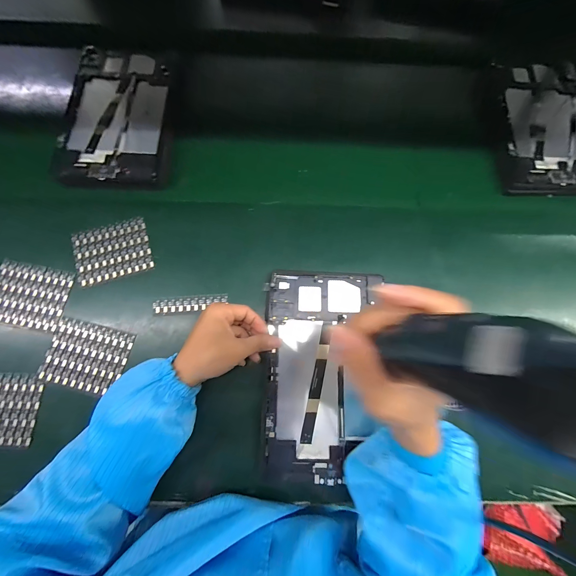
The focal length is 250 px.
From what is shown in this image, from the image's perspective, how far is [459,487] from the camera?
20.1 centimetres

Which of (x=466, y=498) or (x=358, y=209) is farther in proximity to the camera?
(x=358, y=209)

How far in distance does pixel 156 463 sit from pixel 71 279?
275 mm

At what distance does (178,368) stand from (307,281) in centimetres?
18.2

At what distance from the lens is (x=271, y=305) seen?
0.328 meters

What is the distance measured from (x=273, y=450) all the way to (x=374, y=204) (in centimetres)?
37.4

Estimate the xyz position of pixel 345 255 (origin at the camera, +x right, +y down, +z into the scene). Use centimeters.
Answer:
(9.2, -5.2, 40.9)

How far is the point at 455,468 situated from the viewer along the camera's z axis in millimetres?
207

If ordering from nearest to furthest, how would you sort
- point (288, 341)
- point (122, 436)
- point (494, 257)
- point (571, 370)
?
1. point (571, 370)
2. point (122, 436)
3. point (288, 341)
4. point (494, 257)

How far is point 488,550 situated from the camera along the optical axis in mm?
491

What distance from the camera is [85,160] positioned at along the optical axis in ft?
1.253

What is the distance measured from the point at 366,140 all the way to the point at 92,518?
110.5 cm

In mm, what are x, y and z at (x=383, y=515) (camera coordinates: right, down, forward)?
(89, 210, 236)

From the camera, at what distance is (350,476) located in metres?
0.262

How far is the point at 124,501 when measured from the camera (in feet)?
0.844

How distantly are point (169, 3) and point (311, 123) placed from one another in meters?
0.528

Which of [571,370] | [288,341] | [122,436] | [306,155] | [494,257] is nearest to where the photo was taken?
[571,370]

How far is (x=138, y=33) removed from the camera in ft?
2.577

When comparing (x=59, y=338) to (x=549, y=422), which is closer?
(x=549, y=422)

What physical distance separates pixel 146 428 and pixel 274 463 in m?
0.146

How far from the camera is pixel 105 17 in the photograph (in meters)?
0.733

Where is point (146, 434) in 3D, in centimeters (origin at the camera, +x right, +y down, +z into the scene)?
(-13.1, 13.5, 23.6)

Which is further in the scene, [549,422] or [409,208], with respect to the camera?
[409,208]
